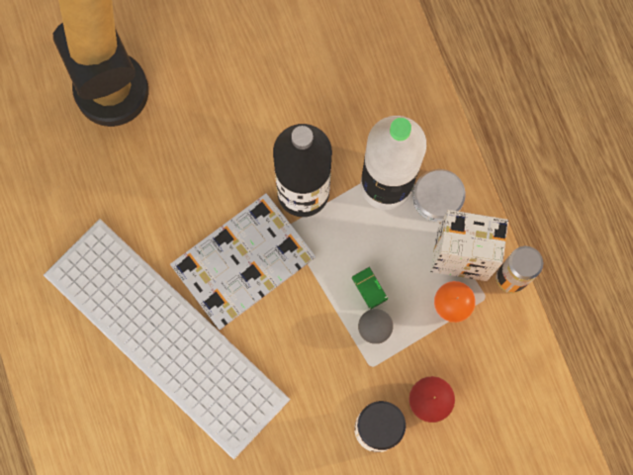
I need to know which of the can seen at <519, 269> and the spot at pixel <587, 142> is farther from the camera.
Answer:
Measured from the camera, the farther of the can seen at <519, 269> and the spot at pixel <587, 142> is the spot at pixel <587, 142>.
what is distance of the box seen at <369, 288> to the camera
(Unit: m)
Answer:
The image puts the box seen at <369, 288> at a depth of 1.85 m.
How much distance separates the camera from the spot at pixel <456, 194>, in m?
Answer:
In camera coordinates, the spot at pixel <456, 194> has a depth of 1.87 m.
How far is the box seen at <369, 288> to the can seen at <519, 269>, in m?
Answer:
The estimated distance from the can seen at <519, 269> to the box seen at <369, 288> is 0.25 m.
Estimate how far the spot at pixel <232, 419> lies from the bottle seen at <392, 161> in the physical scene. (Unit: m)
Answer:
The distance from the bottle seen at <392, 161> to the spot at pixel <232, 419> is 0.49 m.
